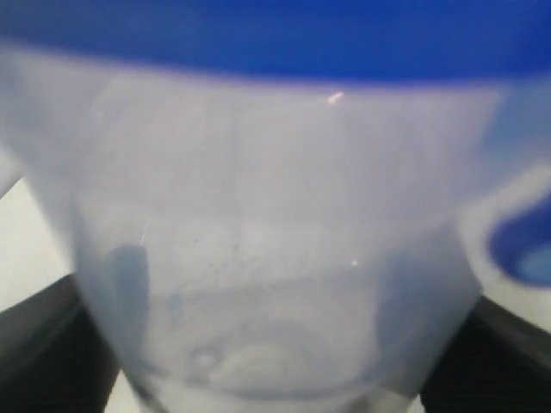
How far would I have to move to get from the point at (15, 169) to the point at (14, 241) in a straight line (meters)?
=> Approximately 0.151 m.
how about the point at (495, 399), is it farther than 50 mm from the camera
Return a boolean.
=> True
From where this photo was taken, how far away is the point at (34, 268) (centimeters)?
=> Around 32.0 cm.
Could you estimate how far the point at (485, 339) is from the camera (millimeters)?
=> Maybe 79 mm.
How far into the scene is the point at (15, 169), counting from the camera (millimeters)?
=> I'd say 483 mm.
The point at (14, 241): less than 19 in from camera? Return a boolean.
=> True
